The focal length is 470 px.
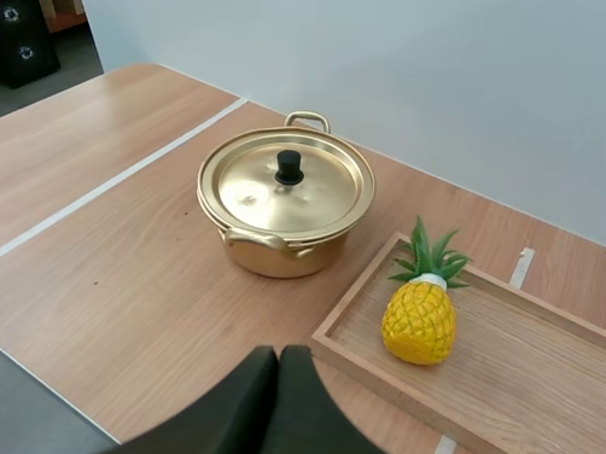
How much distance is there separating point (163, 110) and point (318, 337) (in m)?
0.448

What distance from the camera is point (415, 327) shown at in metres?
0.355

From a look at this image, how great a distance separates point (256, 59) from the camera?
26.10 inches

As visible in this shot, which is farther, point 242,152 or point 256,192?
point 242,152

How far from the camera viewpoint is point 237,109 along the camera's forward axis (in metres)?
0.697

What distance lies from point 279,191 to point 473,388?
0.794 ft

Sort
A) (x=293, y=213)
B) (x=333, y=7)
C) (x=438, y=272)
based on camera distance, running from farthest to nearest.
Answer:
(x=333, y=7)
(x=293, y=213)
(x=438, y=272)

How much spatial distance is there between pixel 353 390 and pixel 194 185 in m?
0.311

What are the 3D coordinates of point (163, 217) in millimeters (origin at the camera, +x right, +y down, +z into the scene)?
(-151, -10, 524)

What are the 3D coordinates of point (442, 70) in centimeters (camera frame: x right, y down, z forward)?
(15.6, -17.5, 51.7)

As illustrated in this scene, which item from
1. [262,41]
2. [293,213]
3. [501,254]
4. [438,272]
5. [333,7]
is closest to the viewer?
[438,272]

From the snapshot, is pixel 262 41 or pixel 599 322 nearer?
pixel 599 322

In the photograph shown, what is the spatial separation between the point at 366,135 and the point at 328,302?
0.894 ft

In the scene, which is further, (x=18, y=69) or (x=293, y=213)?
(x=18, y=69)

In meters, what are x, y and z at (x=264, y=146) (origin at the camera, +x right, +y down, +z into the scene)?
(-0.040, -0.085, 0.507)

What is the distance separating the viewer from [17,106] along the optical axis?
195.1 cm

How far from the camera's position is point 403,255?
0.482 meters

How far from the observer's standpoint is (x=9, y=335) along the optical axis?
1.348 ft

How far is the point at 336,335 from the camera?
0.409 metres

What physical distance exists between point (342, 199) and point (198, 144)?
265 millimetres

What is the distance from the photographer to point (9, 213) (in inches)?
20.49

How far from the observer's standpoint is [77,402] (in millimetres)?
368

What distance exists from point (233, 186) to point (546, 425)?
13.33 inches
